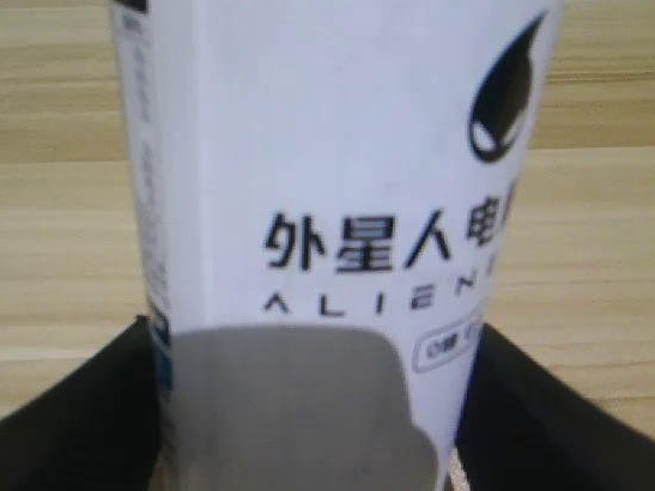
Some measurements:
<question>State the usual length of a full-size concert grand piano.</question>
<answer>about 2.7 metres</answer>
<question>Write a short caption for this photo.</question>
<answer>Gripper at a white Alien-branded bottle</answer>
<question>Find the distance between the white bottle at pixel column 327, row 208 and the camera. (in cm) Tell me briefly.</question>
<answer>Roughly 6.8 cm from the viewpoint.</answer>
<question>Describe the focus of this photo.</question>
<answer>The image is soft and slightly blurry throughout.</answer>
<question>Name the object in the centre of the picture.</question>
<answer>a white drink bottle</answer>
